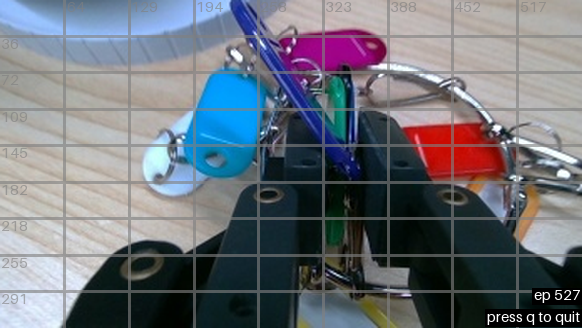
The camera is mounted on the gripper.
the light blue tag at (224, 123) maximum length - 3.1 centimeters
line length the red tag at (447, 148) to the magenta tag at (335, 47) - 5.2 centimeters
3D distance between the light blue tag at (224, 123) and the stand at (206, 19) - 6.2 centimeters
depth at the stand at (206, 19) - 13.9 centimeters
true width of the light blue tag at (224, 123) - 2.0 centimeters
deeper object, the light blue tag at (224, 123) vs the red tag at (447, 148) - the red tag
